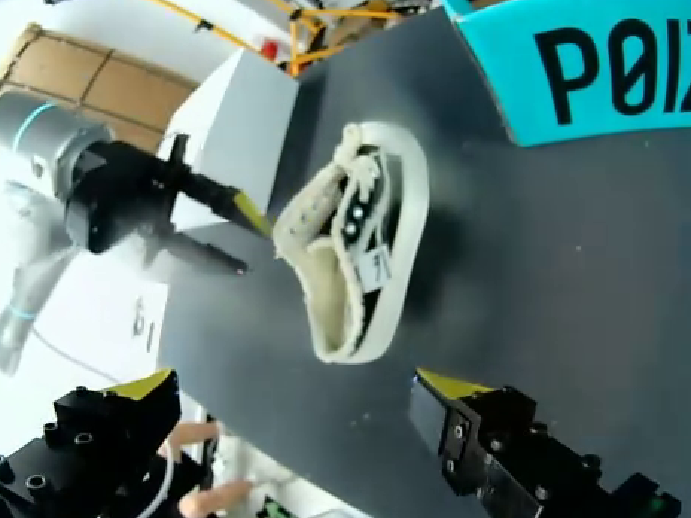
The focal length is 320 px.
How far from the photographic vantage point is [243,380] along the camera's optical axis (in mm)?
436

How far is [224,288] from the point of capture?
0.540 meters

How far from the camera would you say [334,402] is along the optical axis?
0.323 meters

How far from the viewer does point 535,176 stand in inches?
9.64

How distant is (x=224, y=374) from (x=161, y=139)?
134.4cm

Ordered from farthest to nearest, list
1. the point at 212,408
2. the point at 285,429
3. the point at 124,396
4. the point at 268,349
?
the point at 212,408, the point at 268,349, the point at 285,429, the point at 124,396

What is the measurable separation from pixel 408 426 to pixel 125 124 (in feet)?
5.395

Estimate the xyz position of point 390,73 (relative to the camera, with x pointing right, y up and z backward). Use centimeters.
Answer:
(7.5, 26.7, -39.9)

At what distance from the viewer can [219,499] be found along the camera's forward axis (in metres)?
0.950

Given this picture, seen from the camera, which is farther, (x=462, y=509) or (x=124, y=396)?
(x=462, y=509)

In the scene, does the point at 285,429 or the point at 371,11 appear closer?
the point at 285,429

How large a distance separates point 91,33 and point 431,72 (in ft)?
6.412

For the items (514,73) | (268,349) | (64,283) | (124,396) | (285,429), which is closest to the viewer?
(124,396)

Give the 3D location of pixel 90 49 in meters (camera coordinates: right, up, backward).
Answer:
(-1.263, 1.133, -0.954)

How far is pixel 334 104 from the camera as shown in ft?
1.532

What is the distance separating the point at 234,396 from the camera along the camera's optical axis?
440mm

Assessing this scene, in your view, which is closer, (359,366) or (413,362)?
(413,362)

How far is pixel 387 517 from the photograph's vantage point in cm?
23.5

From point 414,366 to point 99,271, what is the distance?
154.6cm

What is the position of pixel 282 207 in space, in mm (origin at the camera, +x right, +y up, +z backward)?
(-98, 81, -484)

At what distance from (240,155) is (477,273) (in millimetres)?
392

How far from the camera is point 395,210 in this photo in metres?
0.291

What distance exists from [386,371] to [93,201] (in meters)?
0.294
